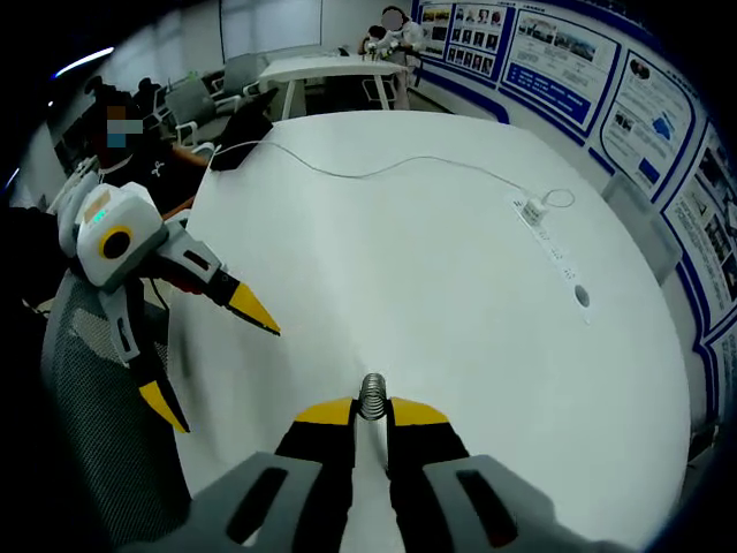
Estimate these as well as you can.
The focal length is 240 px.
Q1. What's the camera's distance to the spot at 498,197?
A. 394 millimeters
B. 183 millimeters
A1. A

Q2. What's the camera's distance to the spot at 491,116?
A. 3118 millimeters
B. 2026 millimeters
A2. B

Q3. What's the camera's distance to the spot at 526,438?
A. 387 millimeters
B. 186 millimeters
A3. B

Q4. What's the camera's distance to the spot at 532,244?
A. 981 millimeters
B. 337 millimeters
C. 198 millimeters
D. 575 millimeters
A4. B

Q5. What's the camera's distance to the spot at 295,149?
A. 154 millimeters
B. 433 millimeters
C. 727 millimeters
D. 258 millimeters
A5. B

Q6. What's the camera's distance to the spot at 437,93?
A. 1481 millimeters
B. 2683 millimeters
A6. B

